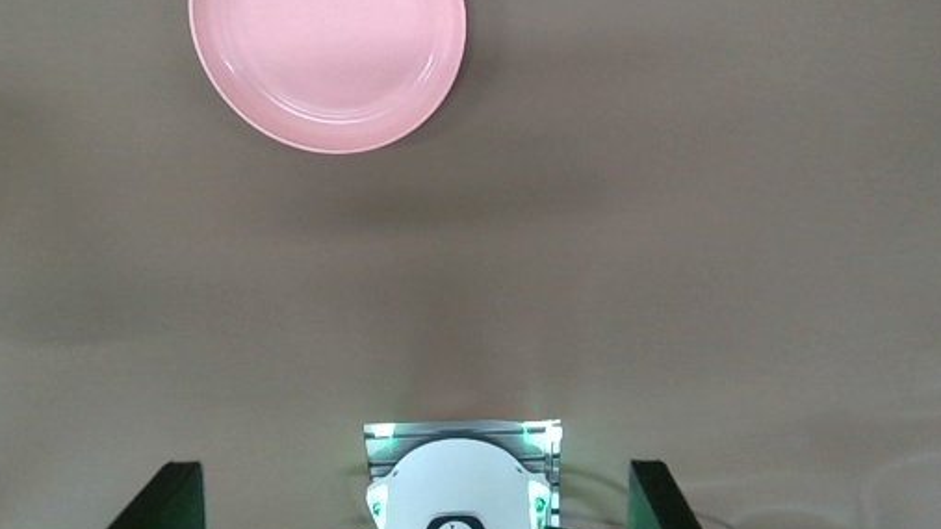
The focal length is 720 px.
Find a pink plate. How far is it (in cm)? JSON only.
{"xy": [329, 15], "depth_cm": 53.6}
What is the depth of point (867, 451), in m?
0.728
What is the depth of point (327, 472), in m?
0.736
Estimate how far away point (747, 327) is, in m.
0.661
